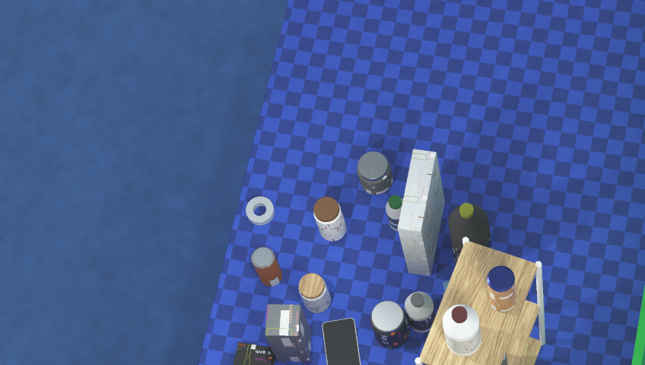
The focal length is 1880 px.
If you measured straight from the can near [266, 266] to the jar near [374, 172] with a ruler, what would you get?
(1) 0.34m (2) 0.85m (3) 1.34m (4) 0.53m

1

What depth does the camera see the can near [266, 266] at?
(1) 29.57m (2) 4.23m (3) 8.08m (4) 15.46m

2

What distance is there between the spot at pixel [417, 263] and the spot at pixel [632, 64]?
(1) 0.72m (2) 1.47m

1

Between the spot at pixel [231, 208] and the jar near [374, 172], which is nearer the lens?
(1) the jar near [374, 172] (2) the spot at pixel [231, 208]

1

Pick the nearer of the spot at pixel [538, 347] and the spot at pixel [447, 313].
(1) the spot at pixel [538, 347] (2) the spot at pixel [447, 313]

2

